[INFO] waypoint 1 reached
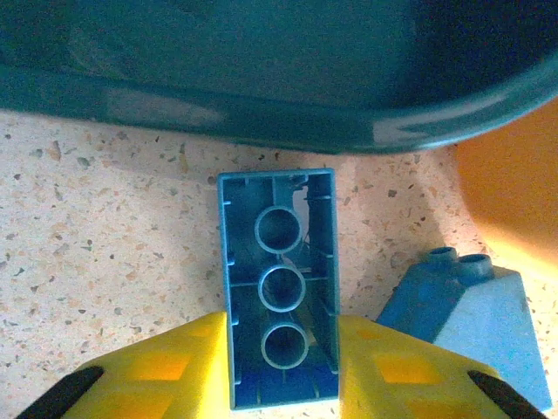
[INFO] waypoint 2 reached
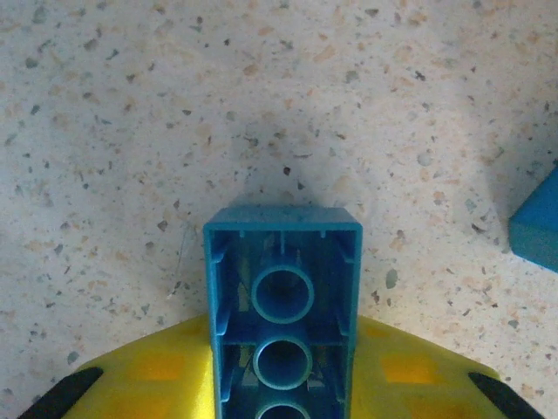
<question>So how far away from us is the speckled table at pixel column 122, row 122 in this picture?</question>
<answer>about 3.4 in</answer>
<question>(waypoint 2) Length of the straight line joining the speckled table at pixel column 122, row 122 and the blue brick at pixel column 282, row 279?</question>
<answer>about 2.3 in</answer>
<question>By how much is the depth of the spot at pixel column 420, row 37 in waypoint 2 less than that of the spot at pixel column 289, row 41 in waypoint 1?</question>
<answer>1.0 in</answer>
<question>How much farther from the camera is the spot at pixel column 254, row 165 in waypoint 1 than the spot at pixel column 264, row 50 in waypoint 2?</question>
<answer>1.1 in</answer>
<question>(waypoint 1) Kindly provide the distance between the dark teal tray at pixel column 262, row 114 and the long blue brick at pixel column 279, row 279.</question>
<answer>about 2.7 in</answer>
